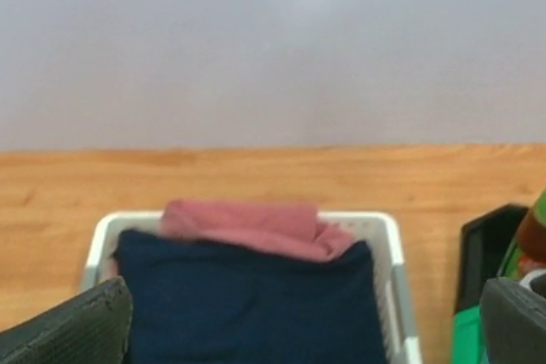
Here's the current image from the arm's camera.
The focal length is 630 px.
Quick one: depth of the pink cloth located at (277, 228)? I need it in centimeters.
Around 61.8 cm.
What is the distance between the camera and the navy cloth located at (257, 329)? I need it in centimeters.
Its depth is about 57.3 cm.
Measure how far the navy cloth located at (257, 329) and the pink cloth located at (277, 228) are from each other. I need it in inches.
That's roughly 4.0 in.
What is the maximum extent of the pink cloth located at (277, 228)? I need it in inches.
It comes to about 7.5 in.
